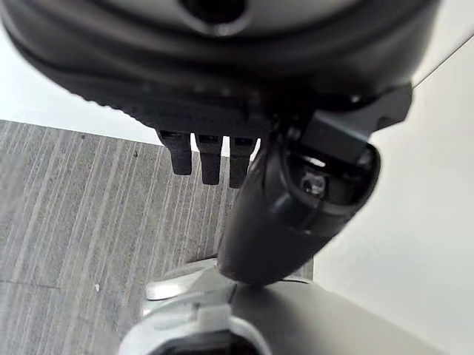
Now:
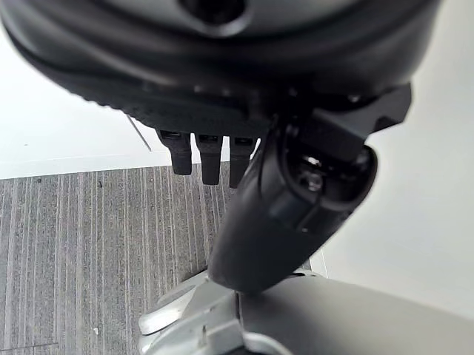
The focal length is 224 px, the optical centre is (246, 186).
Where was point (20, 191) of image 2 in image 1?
[63, 142]
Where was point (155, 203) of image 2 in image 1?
[180, 183]
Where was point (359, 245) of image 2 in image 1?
[368, 275]
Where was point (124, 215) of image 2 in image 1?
[149, 188]
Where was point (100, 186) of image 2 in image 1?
[135, 155]
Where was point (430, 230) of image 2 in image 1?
[448, 276]
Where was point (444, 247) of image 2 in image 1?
[458, 295]
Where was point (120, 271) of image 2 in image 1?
[133, 238]
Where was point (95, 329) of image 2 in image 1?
[97, 285]
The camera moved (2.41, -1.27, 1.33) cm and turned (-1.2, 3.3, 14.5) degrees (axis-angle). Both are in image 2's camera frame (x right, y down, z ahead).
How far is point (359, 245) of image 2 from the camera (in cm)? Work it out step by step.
In image 1: (368, 275)
Lens distortion: small
With the camera's turn undone = (368, 275) rotated by (1.2, -3.3, -14.5) degrees = (368, 237)
Disparity in x = 368 - 359 = 9 px, too small to triangulate
Depth by eye: about 42.6 cm
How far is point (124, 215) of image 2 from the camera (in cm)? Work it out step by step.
In image 1: (149, 188)
Lens distortion: small
With the camera's turn undone = (149, 188) rotated by (1.2, -3.3, -14.5) degrees = (137, 210)
Disparity in x = 137 - 124 = 13 px
Pixels from centre = 137 - 246 = -109 px
Depth = (focal length * move right - pixels from centre * move ahead) / disparity = (224 * 2.41 - (-109) * 1.33) / 13 = (539.84 - (-144.97)) / 13 = 684.81 / 13 = 52.7 cm
